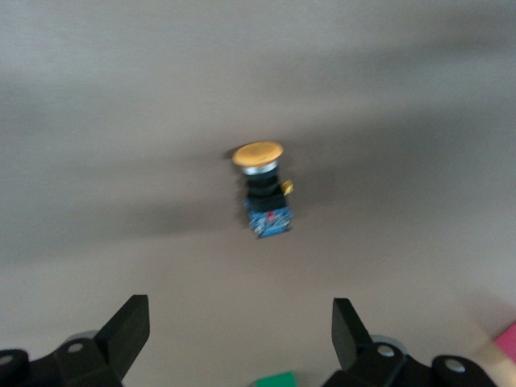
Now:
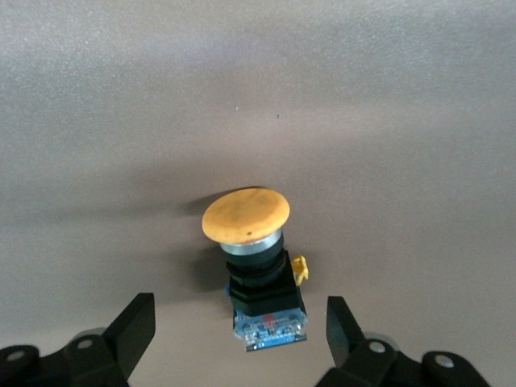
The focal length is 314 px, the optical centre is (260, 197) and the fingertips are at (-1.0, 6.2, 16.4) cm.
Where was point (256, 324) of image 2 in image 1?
[263, 219]
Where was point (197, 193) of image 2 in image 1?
[227, 147]
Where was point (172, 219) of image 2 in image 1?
[212, 162]
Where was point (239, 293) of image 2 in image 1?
[254, 198]
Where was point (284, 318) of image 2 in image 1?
[279, 214]
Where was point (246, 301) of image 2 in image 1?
[258, 202]
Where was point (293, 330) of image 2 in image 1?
[284, 223]
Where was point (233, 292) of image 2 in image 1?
[251, 199]
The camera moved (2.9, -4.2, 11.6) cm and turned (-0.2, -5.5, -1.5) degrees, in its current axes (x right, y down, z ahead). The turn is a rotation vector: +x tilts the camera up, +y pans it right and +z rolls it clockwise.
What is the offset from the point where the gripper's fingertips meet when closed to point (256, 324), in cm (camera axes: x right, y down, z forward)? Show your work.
In image 1: (263, 219)
Lens distortion: small
With the camera's turn undone = (263, 219) rotated by (0.2, 5.5, 1.5) degrees = (293, 218)
Disparity in y = 218 − 324 = -106 px
Pixels from centre = 218 − 197 = 21 px
Depth = (focal length × move down − pixels from centre × move ahead) ÷ disparity = (314 × (-4.2) − 21 × 11.6) ÷ (-106) = (-1318.8 − 243.6) ÷ (-106) = -1562.4 ÷ (-106) = 14.7 cm
Right of the camera = (x − centre x) × depth ÷ focal length = (256 − 260) × 14.7 ÷ 314 = -0.2 cm
Down from the camera = (y − centre y) × depth ÷ focal length = (324 − 197) × 14.7 ÷ 314 = 5.9 cm
From the fingertips = (right, down, depth) − fingertips = (-0.2, 5.9, 14.7) − (-1.0, 6.2, 16.4) = (0.8, -0.3, -1.7) cm
Is that point where the fingertips would close? yes
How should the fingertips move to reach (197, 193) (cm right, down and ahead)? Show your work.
In image 1: (227, 147)
Lens distortion: small
With the camera's turn undone = (227, 147) rotated by (0.2, 5.5, 1.5) degrees = (259, 146)
Disparity in x = 259 − 197 = 62 px
Pixels from centre = 259 − 260 = -1 px
Depth = (focal length × move right − pixels from centre × move ahead) ÷ disparity = (314 × 2.9 − (-1) × 11.6) ÷ 62 = (910.6 − (-11.6)) ÷ 62 = 922.2 ÷ 62 = 14.9 cm
Right of the camera = (x − centre x) × depth ÷ focal length = (197 − 260) × 14.9 ÷ 314 = -3.0 cm
Down from the camera = (y − centre y) × depth ÷ focal length = (193 − 197) × 14.9 ÷ 314 = -0.2 cm
From the fingertips = (right, down, depth) − fingertips = (-3.0, -0.2, 14.9) − (-1.0, 6.2, 16.4) = (-2.0, -6.4, -1.5) cm
Is that point where the fingertips would close? no
